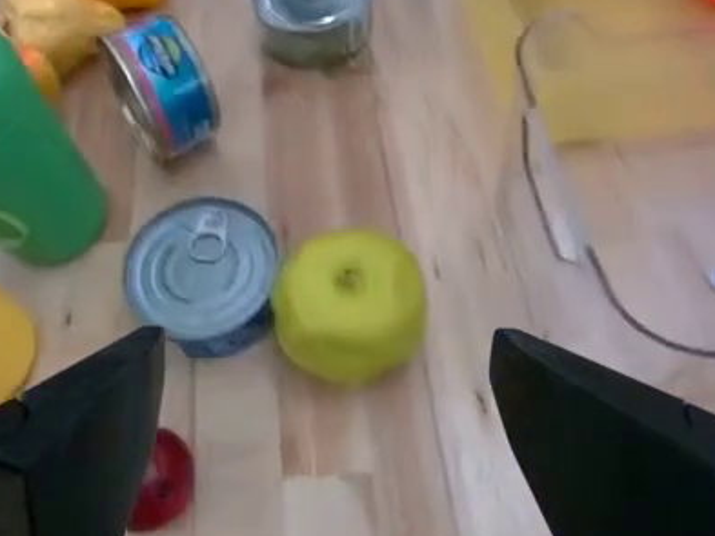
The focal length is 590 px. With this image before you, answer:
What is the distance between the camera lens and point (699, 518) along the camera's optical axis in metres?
0.067

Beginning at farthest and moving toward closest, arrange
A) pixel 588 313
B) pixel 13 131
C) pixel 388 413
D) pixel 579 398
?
1. pixel 588 313
2. pixel 388 413
3. pixel 13 131
4. pixel 579 398

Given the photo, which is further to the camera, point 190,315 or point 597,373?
point 190,315

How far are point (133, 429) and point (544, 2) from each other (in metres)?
0.448

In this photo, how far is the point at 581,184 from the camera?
0.371 m

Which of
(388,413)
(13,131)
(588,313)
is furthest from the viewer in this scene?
(588,313)

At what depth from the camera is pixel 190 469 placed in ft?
0.887

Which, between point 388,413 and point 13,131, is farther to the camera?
point 388,413

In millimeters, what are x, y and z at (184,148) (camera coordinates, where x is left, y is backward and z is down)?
(108, -356, -75)

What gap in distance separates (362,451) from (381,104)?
8.92 inches

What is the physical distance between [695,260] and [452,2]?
0.801 ft

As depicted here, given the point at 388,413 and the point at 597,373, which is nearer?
the point at 597,373

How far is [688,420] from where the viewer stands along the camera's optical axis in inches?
2.99

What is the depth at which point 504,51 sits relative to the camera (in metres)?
0.385

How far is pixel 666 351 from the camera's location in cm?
32.4

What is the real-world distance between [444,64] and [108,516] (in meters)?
0.393

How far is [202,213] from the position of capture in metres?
0.326

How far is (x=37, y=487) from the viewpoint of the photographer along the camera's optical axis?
2.30 inches

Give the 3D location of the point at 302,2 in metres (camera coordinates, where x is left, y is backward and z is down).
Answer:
(0.038, -0.403, -0.184)

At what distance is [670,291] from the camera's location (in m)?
0.339

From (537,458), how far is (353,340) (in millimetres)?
169

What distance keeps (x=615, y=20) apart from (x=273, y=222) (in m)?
0.279

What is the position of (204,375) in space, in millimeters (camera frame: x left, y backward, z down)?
(83, -316, 58)
